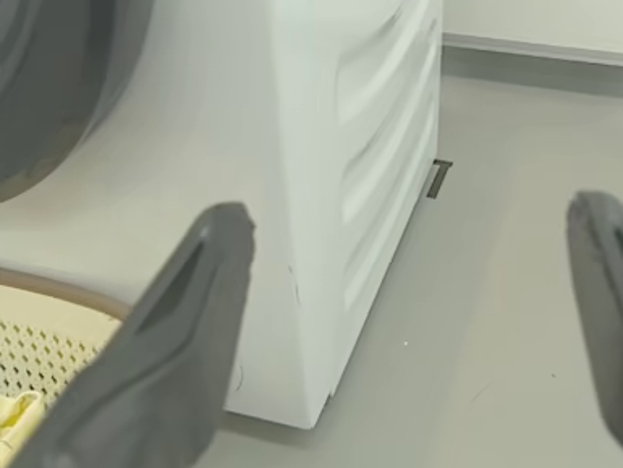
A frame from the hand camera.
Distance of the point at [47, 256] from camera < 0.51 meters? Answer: No
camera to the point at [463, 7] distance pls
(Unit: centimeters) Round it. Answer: 107 centimeters
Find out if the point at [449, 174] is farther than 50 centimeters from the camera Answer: Yes
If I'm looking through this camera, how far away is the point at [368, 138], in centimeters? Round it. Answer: 65 centimeters
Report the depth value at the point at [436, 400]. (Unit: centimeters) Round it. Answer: 72 centimeters
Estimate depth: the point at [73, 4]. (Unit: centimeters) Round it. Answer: 43 centimeters
